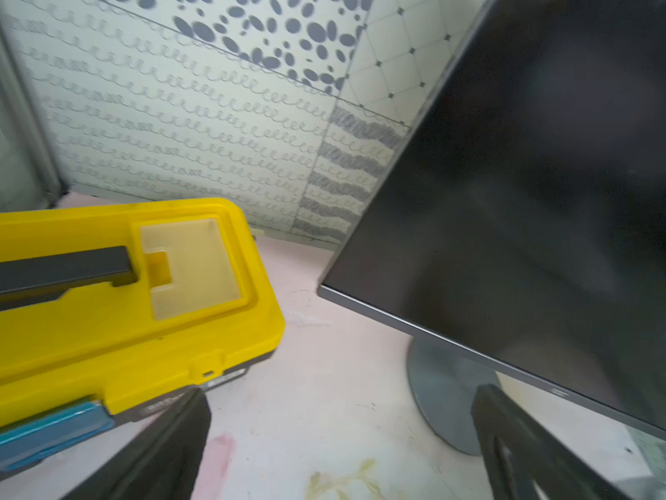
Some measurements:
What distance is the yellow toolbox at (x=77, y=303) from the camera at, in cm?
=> 21.5 cm.
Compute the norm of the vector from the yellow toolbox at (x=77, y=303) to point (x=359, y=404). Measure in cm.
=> 35.6 cm.
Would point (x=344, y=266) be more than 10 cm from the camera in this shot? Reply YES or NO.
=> YES.
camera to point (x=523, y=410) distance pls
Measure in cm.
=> 7.9 cm.
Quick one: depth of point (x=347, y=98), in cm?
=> 39.2 cm.
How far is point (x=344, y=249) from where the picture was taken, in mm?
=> 233 mm.
